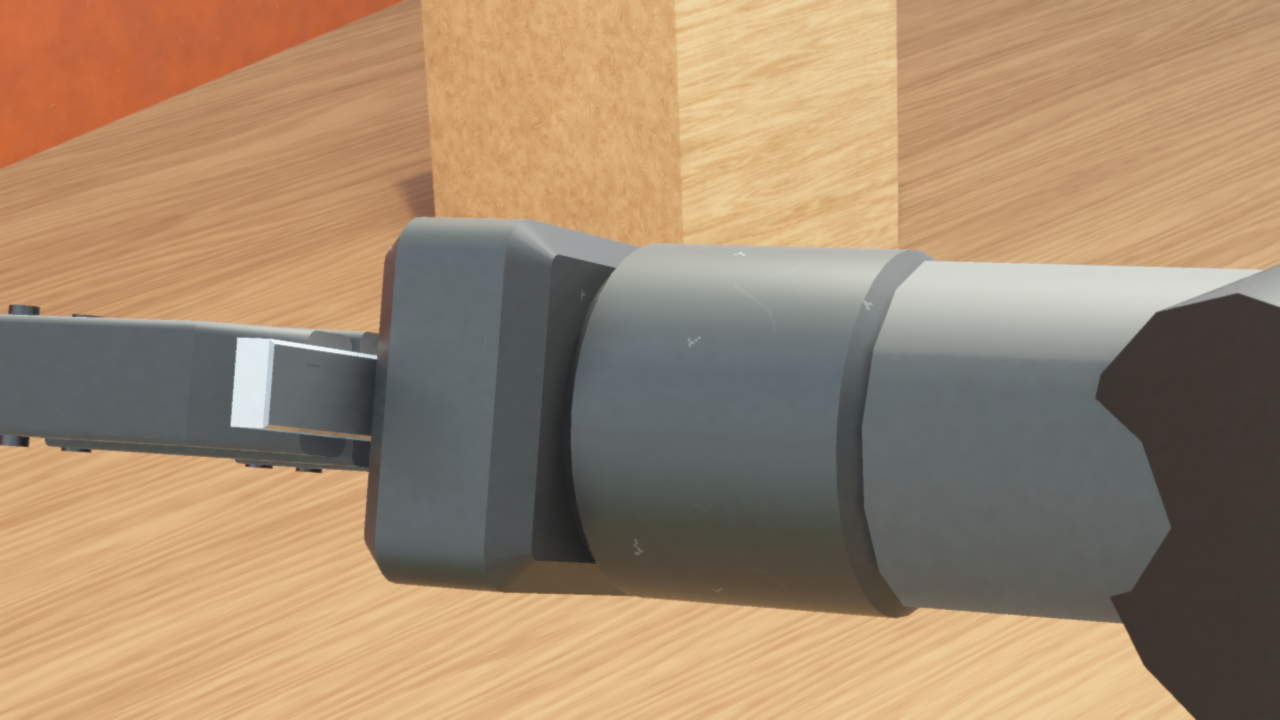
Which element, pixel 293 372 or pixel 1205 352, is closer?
pixel 1205 352

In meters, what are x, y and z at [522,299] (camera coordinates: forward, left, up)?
(0.423, 0.016, 0.008)

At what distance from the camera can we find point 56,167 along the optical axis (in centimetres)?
399.9

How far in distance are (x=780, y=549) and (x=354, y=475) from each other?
105.08 inches

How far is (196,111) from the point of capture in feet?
13.775

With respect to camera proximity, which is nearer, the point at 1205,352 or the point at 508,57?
the point at 1205,352

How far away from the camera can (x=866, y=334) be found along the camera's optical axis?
41.1cm

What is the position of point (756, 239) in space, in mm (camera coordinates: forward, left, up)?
(3366, -125, 130)

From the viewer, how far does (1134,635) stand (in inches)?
15.78

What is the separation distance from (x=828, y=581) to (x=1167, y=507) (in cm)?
5.1

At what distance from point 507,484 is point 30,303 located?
319.7 centimetres

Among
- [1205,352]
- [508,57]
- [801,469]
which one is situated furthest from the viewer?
[508,57]

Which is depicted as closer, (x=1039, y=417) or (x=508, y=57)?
(x=1039, y=417)

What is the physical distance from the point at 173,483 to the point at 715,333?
269.1 cm

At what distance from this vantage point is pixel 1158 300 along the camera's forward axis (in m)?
0.399

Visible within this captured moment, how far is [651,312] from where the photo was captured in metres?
0.425

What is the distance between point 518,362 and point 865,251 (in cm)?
5.0

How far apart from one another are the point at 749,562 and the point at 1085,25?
160.23 inches

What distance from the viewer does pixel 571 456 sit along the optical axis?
1.395 feet

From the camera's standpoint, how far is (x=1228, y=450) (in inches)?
14.92

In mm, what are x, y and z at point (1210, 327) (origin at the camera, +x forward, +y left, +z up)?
(376, -69, 4)

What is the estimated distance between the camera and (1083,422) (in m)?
0.394

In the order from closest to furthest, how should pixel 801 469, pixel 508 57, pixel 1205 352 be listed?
pixel 1205 352, pixel 801 469, pixel 508 57
